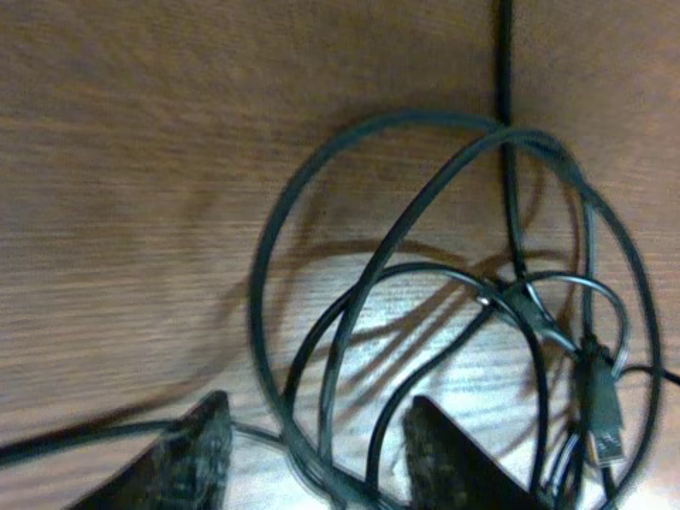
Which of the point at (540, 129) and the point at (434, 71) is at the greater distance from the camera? The point at (540, 129)
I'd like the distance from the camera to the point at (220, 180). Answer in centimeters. 11 centimetres
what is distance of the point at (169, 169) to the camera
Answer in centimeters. 11 centimetres
